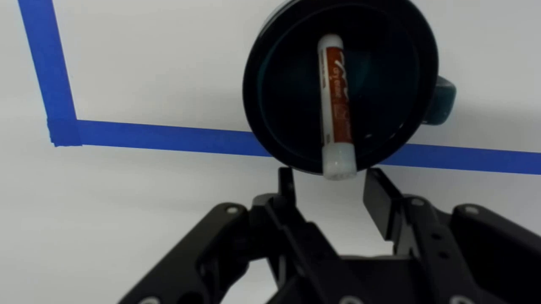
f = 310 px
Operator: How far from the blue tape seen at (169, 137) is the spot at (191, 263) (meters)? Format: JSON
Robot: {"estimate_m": 0.198}
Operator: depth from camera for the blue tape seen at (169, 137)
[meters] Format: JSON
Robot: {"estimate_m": 0.272}
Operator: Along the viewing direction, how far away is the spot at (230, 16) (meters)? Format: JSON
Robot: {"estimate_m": 0.227}
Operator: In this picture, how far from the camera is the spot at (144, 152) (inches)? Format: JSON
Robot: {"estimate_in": 10.9}
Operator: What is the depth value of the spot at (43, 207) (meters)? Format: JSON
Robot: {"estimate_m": 0.302}
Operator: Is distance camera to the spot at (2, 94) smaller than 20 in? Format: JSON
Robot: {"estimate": true}
